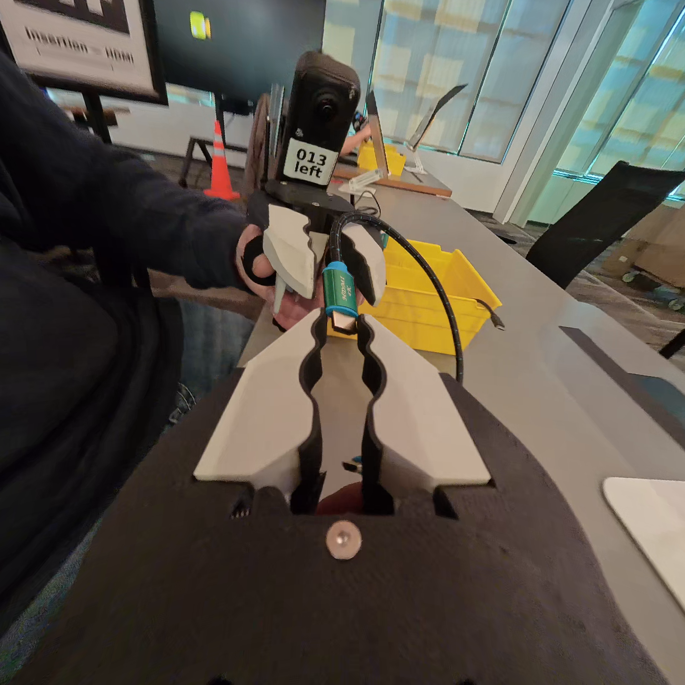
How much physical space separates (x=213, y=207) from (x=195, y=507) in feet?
1.046

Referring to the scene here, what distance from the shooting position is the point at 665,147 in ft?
13.159

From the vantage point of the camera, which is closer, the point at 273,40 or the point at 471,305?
the point at 471,305

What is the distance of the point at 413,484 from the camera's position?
0.215 ft

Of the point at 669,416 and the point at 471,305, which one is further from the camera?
the point at 669,416

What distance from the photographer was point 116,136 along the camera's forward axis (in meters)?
3.676

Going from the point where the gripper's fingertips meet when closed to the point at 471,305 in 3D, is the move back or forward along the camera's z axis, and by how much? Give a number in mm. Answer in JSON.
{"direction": "forward", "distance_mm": 224}

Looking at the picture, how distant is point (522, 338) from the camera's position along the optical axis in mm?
524

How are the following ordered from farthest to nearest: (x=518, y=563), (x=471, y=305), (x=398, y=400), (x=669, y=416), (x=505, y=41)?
(x=505, y=41)
(x=669, y=416)
(x=471, y=305)
(x=398, y=400)
(x=518, y=563)

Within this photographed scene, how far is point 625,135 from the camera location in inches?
157.68

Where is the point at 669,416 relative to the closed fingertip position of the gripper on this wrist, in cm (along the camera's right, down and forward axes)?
(47.3, 12.2, 26.4)

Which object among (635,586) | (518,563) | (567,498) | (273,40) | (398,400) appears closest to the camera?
(518,563)

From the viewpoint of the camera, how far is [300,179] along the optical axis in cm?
24.3

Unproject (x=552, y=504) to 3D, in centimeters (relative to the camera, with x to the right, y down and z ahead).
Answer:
(4.3, 3.3, 5.9)

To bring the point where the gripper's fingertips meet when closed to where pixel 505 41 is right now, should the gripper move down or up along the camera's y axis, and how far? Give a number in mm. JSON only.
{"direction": "up", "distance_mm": 3854}

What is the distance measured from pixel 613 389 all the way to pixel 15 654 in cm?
68.9

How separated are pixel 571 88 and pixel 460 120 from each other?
1327 millimetres

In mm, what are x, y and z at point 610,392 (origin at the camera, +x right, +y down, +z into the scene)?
(409, 77, 439)

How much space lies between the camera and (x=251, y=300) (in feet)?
5.677

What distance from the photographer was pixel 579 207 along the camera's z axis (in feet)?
3.930

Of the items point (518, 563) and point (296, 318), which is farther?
point (296, 318)

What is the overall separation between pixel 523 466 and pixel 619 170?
62.81 inches

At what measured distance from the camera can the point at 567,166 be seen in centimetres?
428.1

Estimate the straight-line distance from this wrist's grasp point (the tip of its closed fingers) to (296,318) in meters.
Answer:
0.107

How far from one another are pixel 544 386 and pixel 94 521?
0.536 m

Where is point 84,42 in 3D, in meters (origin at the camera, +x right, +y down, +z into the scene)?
(-0.423, -0.492, 0.472)

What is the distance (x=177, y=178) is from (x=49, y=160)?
3.955 metres
